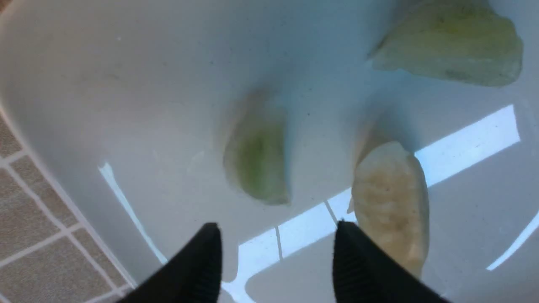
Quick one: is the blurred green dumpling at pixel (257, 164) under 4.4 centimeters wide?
yes
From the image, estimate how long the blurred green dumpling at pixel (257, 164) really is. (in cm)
close to 3.6 centimeters
